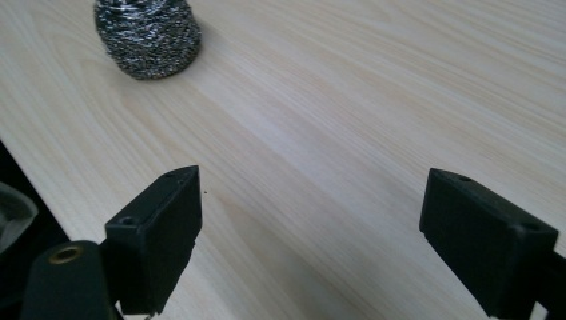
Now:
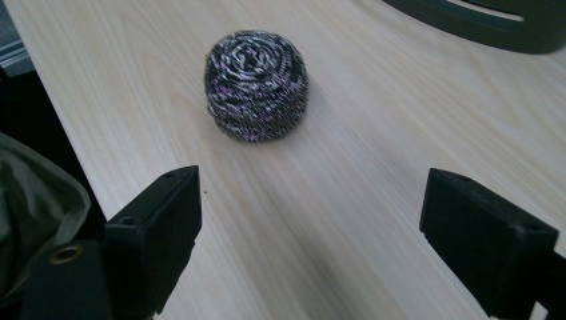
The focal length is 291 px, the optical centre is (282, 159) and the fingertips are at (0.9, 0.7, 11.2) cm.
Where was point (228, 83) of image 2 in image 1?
[113, 16]
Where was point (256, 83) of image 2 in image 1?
[137, 12]
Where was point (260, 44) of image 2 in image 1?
out of view
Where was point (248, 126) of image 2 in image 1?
[142, 54]
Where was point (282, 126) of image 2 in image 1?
[175, 52]
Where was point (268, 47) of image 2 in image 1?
out of view
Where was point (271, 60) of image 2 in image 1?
out of view
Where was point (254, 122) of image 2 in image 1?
[145, 47]
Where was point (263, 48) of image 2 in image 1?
out of view
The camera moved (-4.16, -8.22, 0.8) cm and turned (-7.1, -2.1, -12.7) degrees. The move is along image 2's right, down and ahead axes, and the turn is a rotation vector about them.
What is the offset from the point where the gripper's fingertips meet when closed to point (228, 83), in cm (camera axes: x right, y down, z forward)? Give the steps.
In image 1: (113, 16)
Lens distortion: small
With the camera's turn undone = (113, 16) rotated by (7.1, 2.1, 12.7) degrees = (156, -64)
Parallax in y = -64 - 83 = -147 px
Pixels from centre = -64 - 159 = -223 px
Depth = (focal length · move down - pixels from centre · move ahead) / parallax = (291 · (-8.22) - (-223) · 0.8) / (-147) = (-2392.02 - (-178.4)) / (-147) = -2213.62 / (-147) = 15.1 cm
Right of the camera = (x - centre x) · depth / focal length = (228 - 282) · 15.1 / 291 = -2.8 cm
Down from the camera = (y - centre y) · depth / focal length = (83 - 159) · 15.1 / 291 = -3.9 cm
From the fingertips = (right, down, depth) - fingertips = (-2.8, -3.9, 15.1) - (0.9, 0.7, 11.2) = (-3.7, -4.6, 3.9) cm
Between the fingers? no
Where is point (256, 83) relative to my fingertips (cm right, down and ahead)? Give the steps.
In image 1: (137, 12)
Lens distortion: small
With the camera's turn undone = (137, 12) rotated by (7.1, 2.1, 12.7) degrees = (181, -63)
Parallax in y = -63 - 83 = -146 px
Pixels from centre = -63 - 159 = -222 px
Depth = (focal length · move down - pixels from centre · move ahead) / parallax = (291 · (-8.22) - (-222) · 0.8) / (-146) = (-2392.02 - (-177.6)) / (-146) = -2214.42 / (-146) = 15.2 cm
Right of the camera = (x - centre x) · depth / focal length = (256 - 282) · 15.2 / 291 = -1.4 cm
Down from the camera = (y - centre y) · depth / focal length = (83 - 159) · 15.2 / 291 = -4.0 cm
From the fingertips = (right, down, depth) - fingertips = (-1.4, -4.0, 15.2) - (0.9, 0.7, 11.2) = (-2.3, -4.7, 4.0) cm
Between the fingers? no
